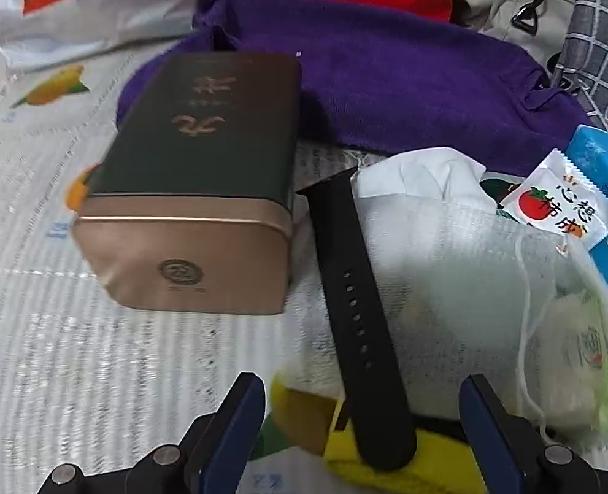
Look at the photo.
the black strap @ [361, 323] depth from viewpoint:
13.3 cm
measured depth of the point at [187, 349]:
15.2 cm
measured depth of the point at [326, 55]:
30.9 cm
extra camera distance the point at [192, 117] compared to the point at [186, 227]:
2.6 cm
camera depth of the point at [166, 318]:
16.0 cm
the point at [603, 56] to the point at [547, 337] depth separation:
16.4 cm
